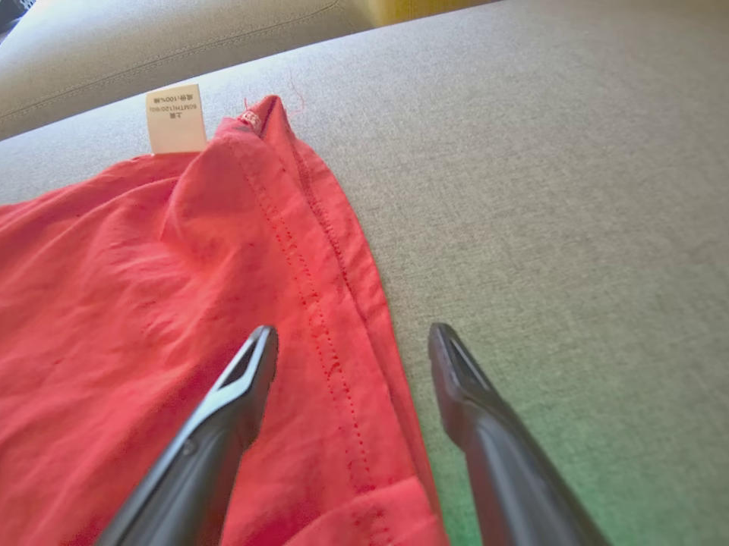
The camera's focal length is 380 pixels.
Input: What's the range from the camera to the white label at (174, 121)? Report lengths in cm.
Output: The camera is 17.9 cm from the white label at (174, 121).
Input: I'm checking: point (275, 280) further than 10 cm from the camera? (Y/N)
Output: Y
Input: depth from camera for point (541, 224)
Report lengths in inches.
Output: Roughly 5.6 in.
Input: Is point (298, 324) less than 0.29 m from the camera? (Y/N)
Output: Y
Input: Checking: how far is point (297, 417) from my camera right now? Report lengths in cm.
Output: Somewhere near 11.0 cm.
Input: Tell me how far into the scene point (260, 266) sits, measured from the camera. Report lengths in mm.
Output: About 134 mm from the camera.
